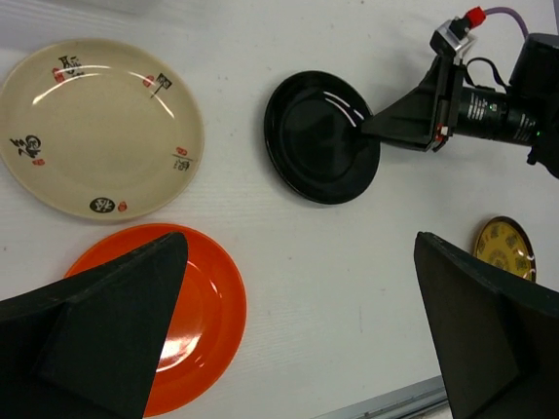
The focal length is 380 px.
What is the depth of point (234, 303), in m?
0.346
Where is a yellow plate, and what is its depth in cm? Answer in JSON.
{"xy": [503, 246], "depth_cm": 58.2}
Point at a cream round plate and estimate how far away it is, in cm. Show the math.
Location: (102, 127)
Endpoints: (101, 40), (101, 219)
Apparent span = 219 - 40 = 179 px
Actual span ~ 15.0 cm
Distance from the camera = focal length * actual span / apparent span = 380 * 15.0 / 179 = 31.8 cm
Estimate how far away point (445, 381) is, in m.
0.117
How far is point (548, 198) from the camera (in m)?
0.680
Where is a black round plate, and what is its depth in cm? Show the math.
Location: (318, 151)
Endpoints: (302, 72), (338, 202)
Apparent span = sqrt((338 - 302)**2 + (202 - 72)**2) = 135 px
Actual span ~ 14.6 cm
Distance from the camera = focal length * actual span / apparent span = 380 * 14.6 / 135 = 41.1 cm
